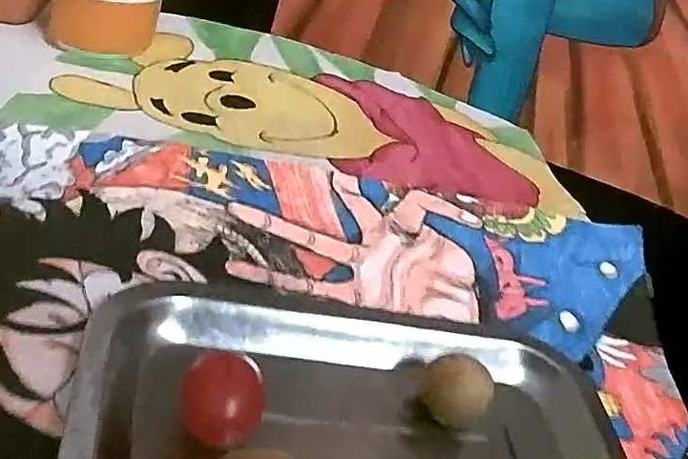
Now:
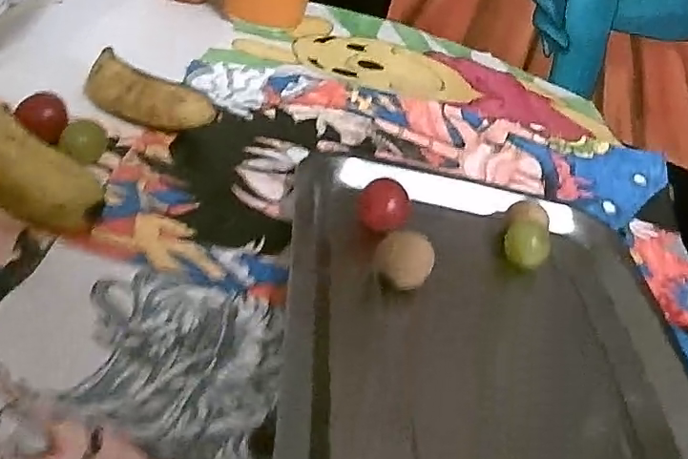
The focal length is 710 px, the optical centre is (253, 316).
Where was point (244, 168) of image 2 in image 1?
[10, 327]
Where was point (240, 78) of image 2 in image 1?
[40, 147]
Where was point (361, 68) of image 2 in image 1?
[224, 108]
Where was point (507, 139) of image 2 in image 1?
[424, 223]
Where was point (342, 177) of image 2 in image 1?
[162, 333]
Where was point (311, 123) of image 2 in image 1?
[134, 217]
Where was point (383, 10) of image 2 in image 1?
[266, 15]
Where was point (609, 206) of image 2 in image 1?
[568, 319]
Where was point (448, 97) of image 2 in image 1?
[341, 149]
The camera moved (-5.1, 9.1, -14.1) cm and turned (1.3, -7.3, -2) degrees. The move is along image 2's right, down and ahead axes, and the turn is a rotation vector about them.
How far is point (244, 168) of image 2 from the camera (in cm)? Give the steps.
Same point in image 1: (10, 327)
Lens distortion: too large to triangulate
Depth ≈ 39.5 cm
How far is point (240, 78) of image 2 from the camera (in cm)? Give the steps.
Same point in image 1: (40, 147)
Lens distortion: too large to triangulate
Depth ≈ 49.6 cm
